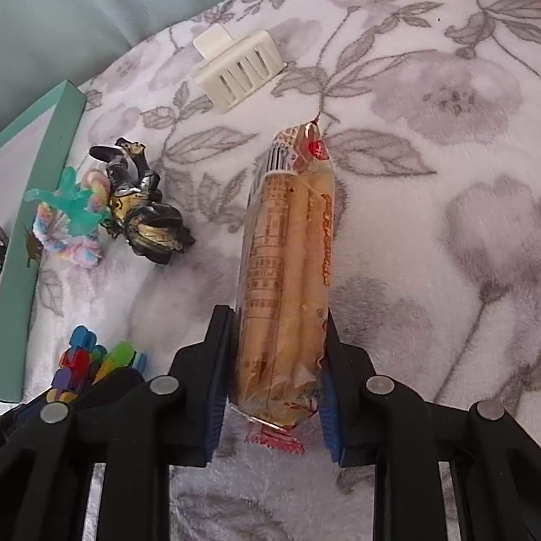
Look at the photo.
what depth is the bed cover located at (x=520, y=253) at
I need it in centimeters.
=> 11.3 centimeters.
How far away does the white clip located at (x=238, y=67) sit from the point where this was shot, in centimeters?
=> 19.8 centimeters.
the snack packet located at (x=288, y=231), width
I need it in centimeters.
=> 2.4 centimeters.
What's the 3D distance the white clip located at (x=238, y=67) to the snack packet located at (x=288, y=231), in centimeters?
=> 13.6 centimeters.
